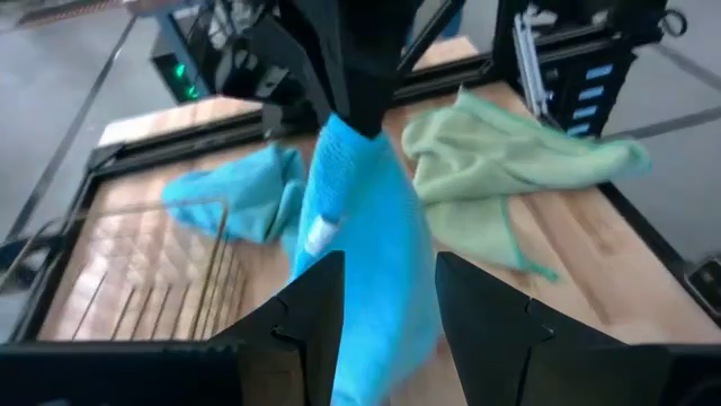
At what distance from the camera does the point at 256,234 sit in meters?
0.45

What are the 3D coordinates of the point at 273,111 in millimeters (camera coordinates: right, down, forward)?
(-156, -165, 631)

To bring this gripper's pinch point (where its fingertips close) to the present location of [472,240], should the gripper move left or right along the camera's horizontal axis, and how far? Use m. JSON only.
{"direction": "right", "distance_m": 0.121}

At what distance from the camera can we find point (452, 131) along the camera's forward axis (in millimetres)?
525

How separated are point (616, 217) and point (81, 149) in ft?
8.97

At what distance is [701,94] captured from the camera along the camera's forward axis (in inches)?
69.18

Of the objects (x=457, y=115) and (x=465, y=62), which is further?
(x=465, y=62)

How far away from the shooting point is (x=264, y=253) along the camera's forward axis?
47.6cm

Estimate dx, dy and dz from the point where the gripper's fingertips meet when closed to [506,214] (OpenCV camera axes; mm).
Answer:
(168, -9, 343)

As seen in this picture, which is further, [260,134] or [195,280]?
[260,134]

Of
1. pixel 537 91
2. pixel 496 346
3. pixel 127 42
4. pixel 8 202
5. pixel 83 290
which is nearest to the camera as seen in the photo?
pixel 496 346

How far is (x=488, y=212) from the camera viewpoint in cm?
46.0

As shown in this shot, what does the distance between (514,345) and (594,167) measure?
460 mm

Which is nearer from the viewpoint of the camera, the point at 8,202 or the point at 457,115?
the point at 457,115

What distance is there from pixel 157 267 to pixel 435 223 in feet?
1.23

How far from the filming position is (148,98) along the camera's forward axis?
2.48 metres

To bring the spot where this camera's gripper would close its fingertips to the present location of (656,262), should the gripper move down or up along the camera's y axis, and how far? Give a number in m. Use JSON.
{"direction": "down", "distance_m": 0.040}

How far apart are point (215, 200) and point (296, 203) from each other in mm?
105

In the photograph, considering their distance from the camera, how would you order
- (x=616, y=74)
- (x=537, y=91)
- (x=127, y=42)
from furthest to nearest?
(x=127, y=42), (x=616, y=74), (x=537, y=91)

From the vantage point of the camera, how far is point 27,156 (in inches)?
89.11

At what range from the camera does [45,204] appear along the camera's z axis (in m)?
1.94

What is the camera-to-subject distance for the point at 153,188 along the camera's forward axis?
1.953 ft

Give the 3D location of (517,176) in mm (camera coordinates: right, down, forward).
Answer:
(199, -38, 469)

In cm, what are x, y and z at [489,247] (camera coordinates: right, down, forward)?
(14.8, 4.8, 42.7)

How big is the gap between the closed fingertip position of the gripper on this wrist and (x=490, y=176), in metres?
0.39

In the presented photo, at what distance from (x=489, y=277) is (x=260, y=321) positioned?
0.05 metres

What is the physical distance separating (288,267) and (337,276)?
38.2cm
